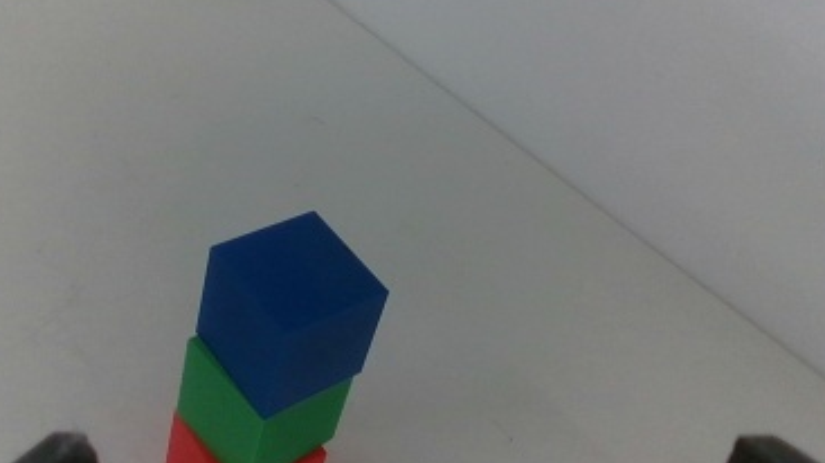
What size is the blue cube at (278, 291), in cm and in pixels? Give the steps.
True size ≈ 7.0 cm
Opposite edges: (240, 238), (342, 381)
Apparent size = √((342 - 240)² + (381 - 238)²) = 176 px
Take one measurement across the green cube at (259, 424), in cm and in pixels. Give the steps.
True size ≈ 6.4 cm
Opposite edges: (178, 401), (323, 442)
Apparent size = √((323 - 178)² + (442 - 401)²) = 151 px
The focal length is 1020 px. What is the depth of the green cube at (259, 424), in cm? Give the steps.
Depth = focal length × true size / apparent size = 1020 × 6.4 / 151 = 43.2 cm
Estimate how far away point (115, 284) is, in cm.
54.9
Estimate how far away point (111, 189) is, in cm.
59.6
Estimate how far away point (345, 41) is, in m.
0.77
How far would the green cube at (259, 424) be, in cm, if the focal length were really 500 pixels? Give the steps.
Depth = focal length × true size / apparent size = 500 × 6.4 / 151 = 21.2 cm
